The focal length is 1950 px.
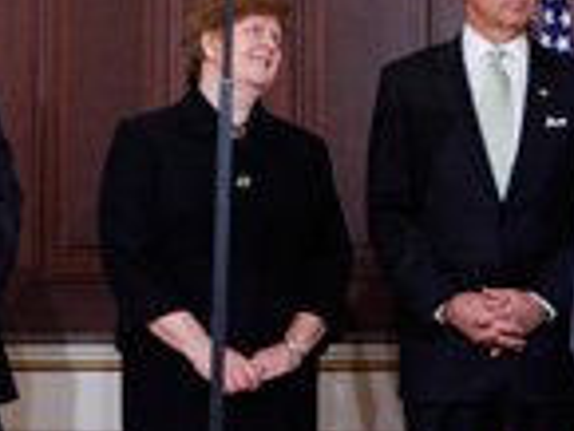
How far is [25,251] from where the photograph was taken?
18.4ft

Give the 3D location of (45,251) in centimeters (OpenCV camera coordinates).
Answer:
(-66, 10, 560)

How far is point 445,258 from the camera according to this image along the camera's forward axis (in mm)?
3853

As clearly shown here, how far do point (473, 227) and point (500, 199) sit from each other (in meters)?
0.08

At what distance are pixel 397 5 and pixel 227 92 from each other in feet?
7.02

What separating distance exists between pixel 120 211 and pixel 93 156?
143cm

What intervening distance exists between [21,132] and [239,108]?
1643 millimetres

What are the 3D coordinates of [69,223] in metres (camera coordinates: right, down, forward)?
(-0.60, 0.02, 5.60)

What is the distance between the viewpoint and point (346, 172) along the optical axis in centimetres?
543

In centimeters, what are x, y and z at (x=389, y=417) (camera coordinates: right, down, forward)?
(27, 53, 515)

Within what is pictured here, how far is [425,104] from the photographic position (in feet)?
12.9

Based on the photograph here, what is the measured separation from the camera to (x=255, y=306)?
409 cm

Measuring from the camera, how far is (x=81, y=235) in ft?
18.3

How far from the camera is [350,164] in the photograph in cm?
542

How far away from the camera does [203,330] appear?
407cm

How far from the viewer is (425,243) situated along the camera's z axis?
12.7 feet

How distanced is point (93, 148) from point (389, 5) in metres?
0.92
